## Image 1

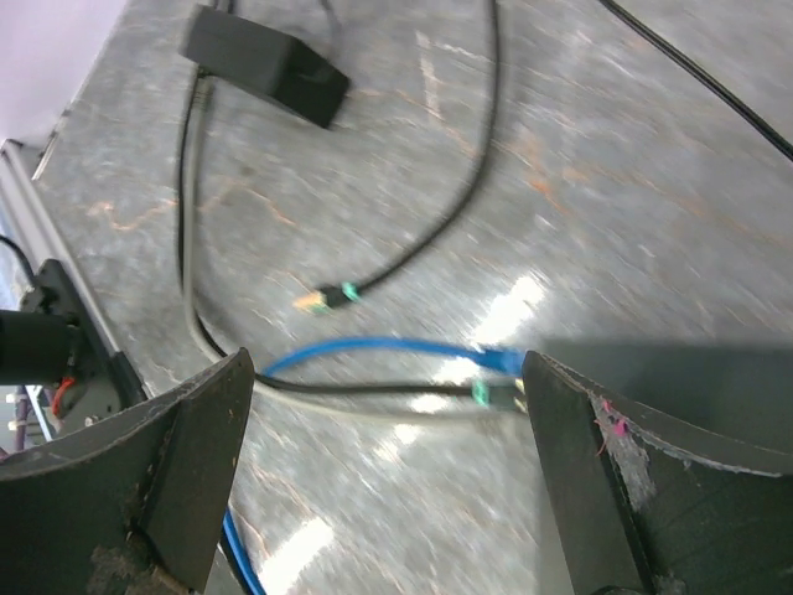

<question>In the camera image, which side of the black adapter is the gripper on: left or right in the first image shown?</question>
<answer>right</answer>
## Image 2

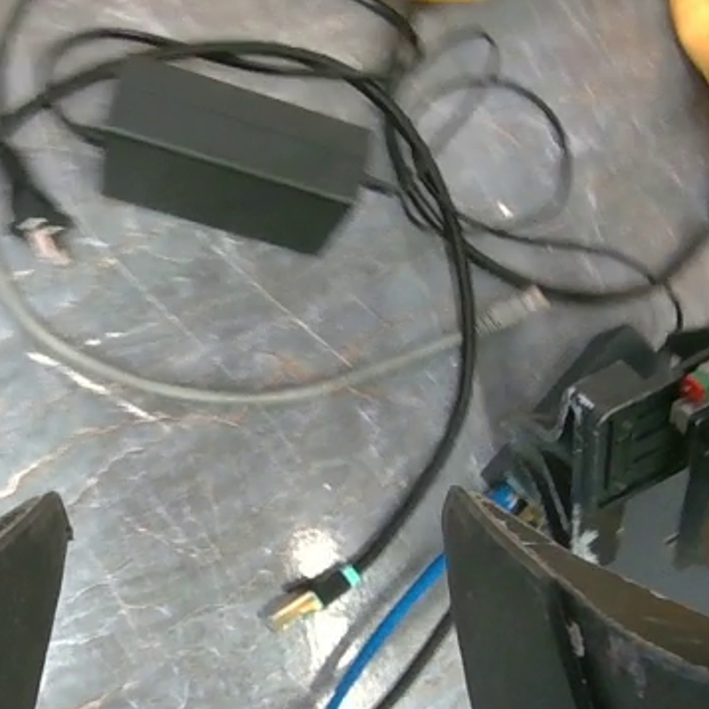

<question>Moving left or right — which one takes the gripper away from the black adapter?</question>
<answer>right</answer>
